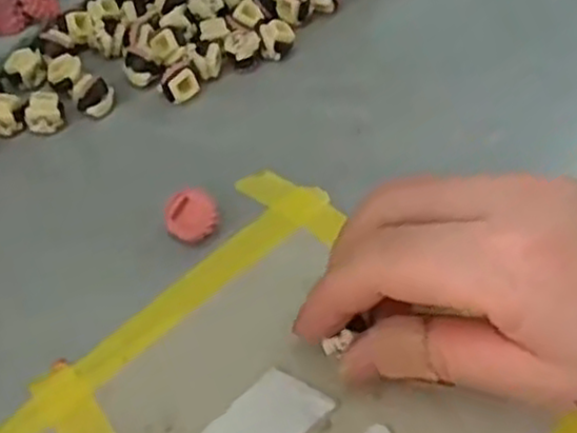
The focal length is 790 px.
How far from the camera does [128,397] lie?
0.846 feet

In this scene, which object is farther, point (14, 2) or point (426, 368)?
point (14, 2)

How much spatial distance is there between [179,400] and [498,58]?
0.690 ft

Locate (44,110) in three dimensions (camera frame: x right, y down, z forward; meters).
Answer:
(-0.100, -0.044, 0.319)

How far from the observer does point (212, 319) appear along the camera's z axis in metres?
0.275

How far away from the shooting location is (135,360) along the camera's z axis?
265 mm

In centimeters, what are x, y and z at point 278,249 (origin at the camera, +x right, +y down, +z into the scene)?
(-0.4, 1.2, 29.1)

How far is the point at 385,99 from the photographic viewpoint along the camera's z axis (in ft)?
1.115

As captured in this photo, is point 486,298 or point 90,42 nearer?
point 486,298

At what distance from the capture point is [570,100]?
34.6 cm

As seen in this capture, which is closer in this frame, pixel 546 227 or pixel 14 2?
pixel 546 227

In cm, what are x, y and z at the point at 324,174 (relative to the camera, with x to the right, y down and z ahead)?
(1.4, -1.7, 31.8)

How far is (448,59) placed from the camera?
35.5cm

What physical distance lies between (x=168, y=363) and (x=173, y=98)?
0.398 ft

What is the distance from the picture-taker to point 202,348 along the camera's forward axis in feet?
0.882

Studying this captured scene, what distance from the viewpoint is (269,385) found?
0.853 ft

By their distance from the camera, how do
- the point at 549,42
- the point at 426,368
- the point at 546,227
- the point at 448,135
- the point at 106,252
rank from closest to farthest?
the point at 546,227
the point at 426,368
the point at 106,252
the point at 448,135
the point at 549,42

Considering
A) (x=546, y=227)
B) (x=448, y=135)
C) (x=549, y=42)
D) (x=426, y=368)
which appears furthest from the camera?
(x=549, y=42)

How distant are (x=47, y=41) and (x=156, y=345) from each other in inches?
5.98

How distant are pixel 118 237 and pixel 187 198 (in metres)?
0.031

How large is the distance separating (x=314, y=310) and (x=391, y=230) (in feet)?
0.129

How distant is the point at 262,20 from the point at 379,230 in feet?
0.508

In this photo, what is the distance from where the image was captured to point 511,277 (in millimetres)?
207
